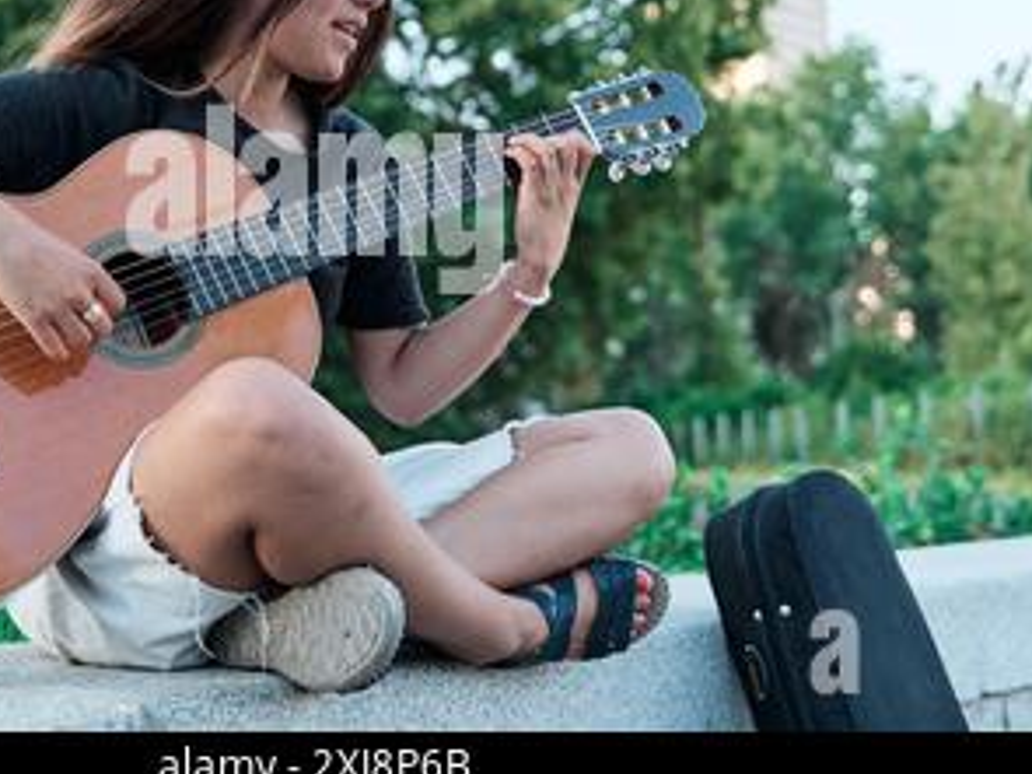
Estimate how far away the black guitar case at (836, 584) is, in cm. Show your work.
Edges: (772, 483), (864, 731)
Actual size: about 29.5 cm
Size in pixels = sqrt((864 - 772)^2 + (731 - 483)^2) = 265 px
Focal length: about 1570 px
Depth = focal length * actual size / size in pixels = 1570 * 29.5 / 265 = 174.8 cm
